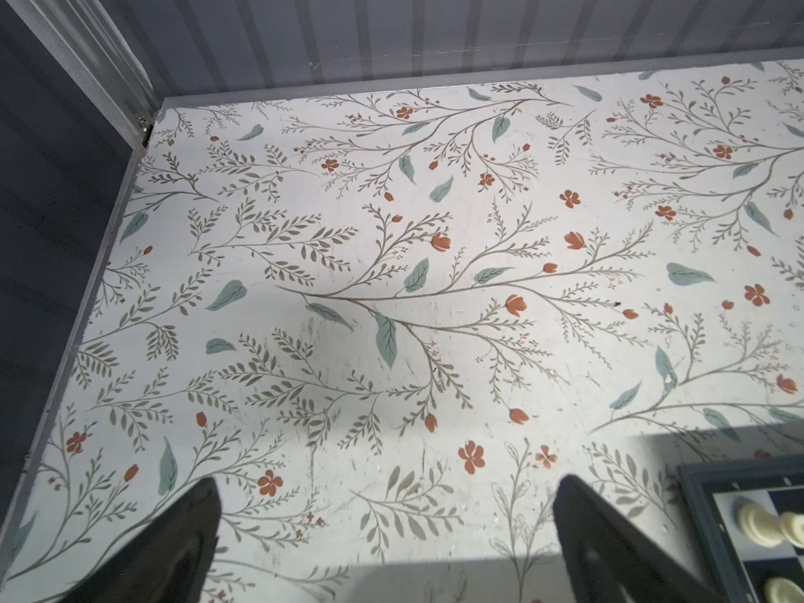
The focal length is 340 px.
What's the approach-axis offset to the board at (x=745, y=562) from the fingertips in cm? Along the gripper's pointing direction, the board lies ahead of the fingertips by 3.3 cm.
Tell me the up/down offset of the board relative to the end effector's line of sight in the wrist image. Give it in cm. In the wrist camera image, the vertical offset of the board from the gripper's pointing line is 9.7 cm down.
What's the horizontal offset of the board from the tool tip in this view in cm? The arm's lateral step to align the jaws with the board is 18.0 cm to the right.
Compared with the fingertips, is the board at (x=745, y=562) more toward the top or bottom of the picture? The board at (x=745, y=562) is closer to the bottom edge than the fingertips.
